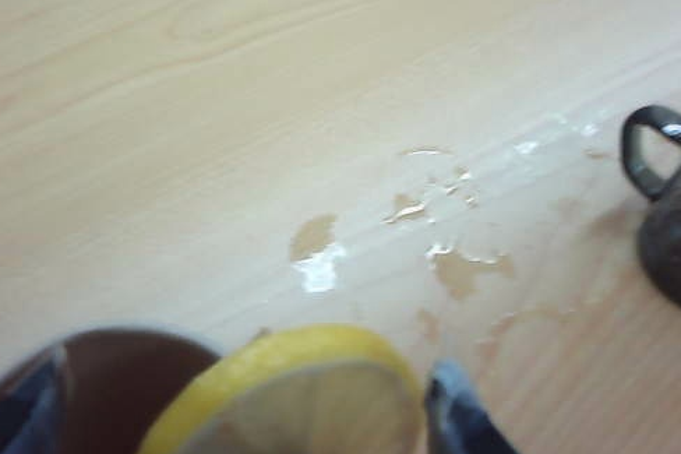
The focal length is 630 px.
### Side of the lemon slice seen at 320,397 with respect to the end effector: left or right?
right

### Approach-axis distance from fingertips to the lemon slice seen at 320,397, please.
about 0.011 m

